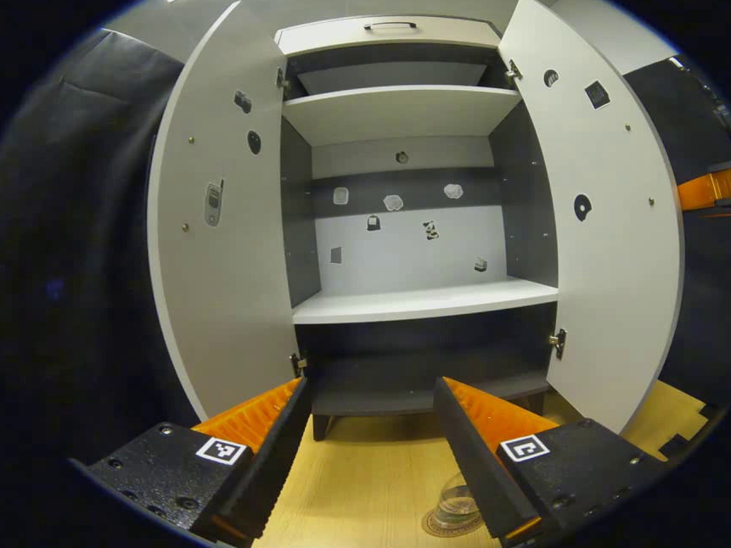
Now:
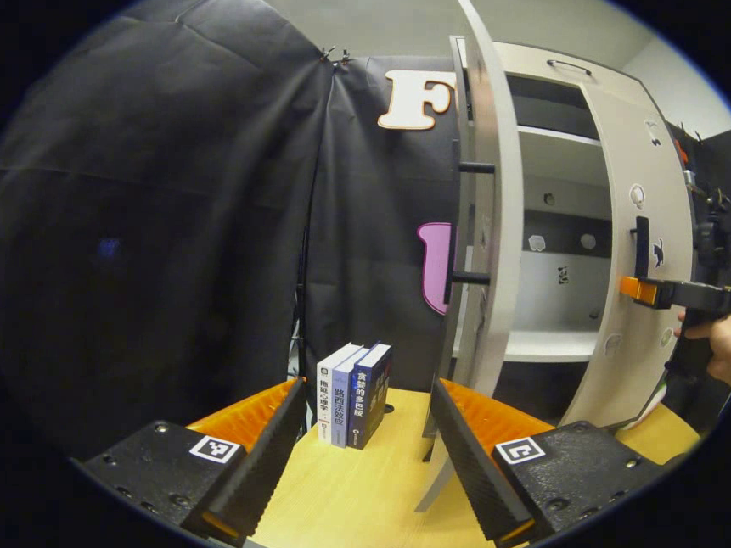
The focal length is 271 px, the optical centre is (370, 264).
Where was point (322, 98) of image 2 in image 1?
hidden
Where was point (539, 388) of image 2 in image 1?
[434, 355]
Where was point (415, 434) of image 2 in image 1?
hidden
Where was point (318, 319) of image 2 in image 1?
hidden
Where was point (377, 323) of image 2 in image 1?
hidden
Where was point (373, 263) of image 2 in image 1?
hidden
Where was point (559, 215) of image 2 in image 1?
[411, 174]
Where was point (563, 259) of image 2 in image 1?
[424, 217]
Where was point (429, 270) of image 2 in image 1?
hidden
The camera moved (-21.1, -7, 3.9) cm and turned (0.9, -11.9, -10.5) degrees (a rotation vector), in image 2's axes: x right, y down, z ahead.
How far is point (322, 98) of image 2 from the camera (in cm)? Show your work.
In image 1: hidden, so can't triangulate
Depth ~ 69.9 cm
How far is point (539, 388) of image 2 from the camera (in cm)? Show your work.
In image 1: (434, 355)
Lens distortion: too large to triangulate
Depth ~ 53.6 cm
